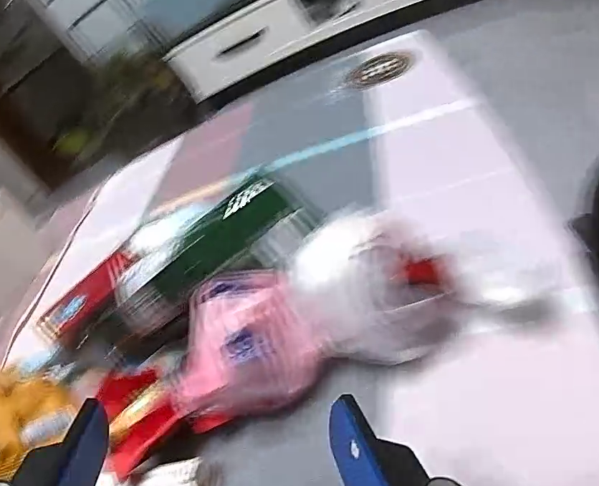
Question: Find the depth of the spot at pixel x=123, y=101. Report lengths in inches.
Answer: 76.6 in

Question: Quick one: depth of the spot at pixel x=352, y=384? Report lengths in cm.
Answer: 21.3 cm

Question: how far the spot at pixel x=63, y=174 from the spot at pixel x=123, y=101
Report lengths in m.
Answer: 1.216 m

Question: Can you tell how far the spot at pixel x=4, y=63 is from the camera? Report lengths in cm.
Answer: 234.6 cm

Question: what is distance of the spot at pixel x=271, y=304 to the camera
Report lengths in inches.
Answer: 8.4 in

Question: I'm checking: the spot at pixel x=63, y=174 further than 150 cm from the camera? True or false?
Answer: true

